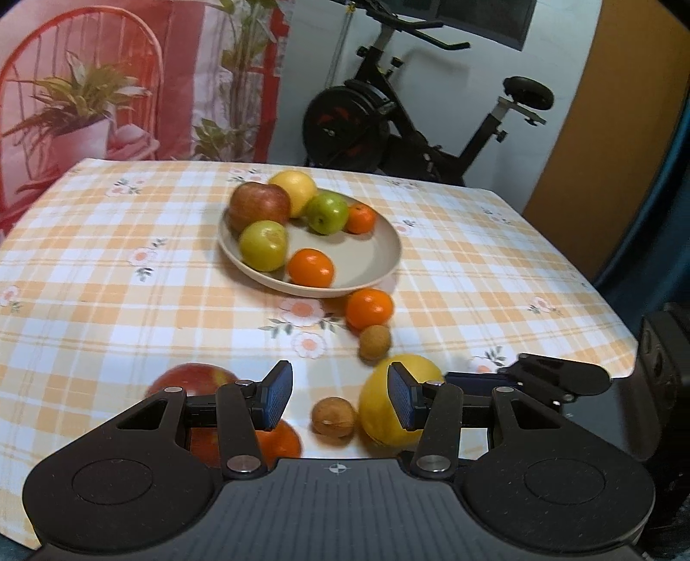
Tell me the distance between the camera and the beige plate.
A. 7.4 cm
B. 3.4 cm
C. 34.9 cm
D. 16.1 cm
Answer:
C
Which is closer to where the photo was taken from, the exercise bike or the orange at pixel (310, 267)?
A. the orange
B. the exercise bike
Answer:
A
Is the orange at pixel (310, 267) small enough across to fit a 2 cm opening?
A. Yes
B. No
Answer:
B
